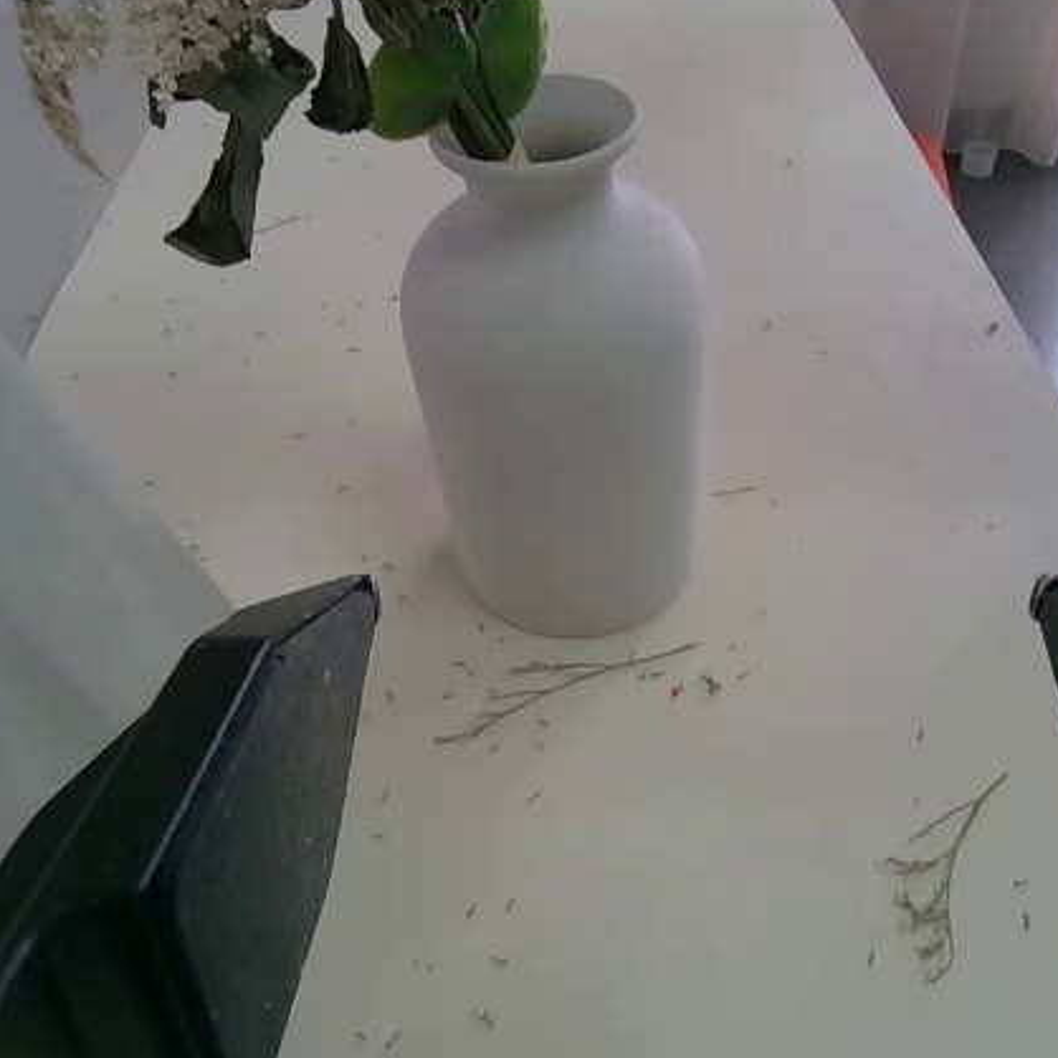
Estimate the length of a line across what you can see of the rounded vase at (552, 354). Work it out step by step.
Real span ≈ 7.2 cm
Edges: (408, 354), (702, 354)
Apparent span = 702 − 408 = 294 px
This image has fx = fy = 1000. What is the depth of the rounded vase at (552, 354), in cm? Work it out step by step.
Distance = focal length × real span / apparent span = 1000 × 7.2 / 294 = 24.5 cm
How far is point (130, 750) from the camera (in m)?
0.068
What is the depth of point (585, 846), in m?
0.250
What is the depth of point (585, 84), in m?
0.231
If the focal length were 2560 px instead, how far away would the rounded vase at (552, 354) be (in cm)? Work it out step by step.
Distance = focal length × real span / apparent span = 2560 × 7.2 / 294 = 62.7 cm
